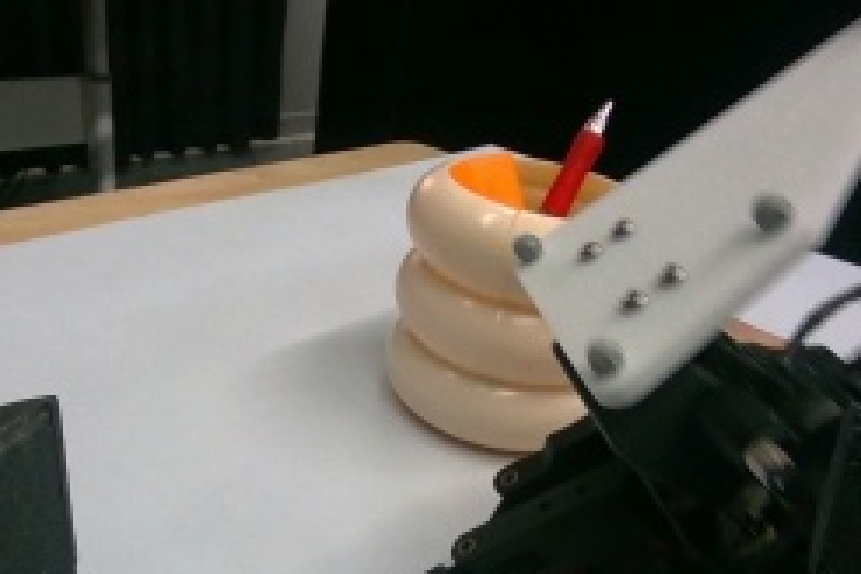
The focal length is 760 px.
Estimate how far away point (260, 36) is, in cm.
257.4
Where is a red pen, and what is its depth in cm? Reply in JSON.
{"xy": [586, 148], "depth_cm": 31.4}
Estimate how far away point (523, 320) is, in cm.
28.0
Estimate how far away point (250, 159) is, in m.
2.66
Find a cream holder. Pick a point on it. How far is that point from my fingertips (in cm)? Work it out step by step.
Where the fingertips would meet: at (435, 450), depth ≈ 11.4 cm
Cream holder: at (477, 376), depth ≈ 29.8 cm
Ahead = object depth - fingertip depth = 29.8 - 11.4 = 18.4 cm
Right of the fingertips ≈ 3.2 cm
Down from the fingertips ≈ -1.7 cm
Distance = √(ahead² + right² + down²) = √(18.4² + 3.2² + (-1.7)²) = 18.8 cm
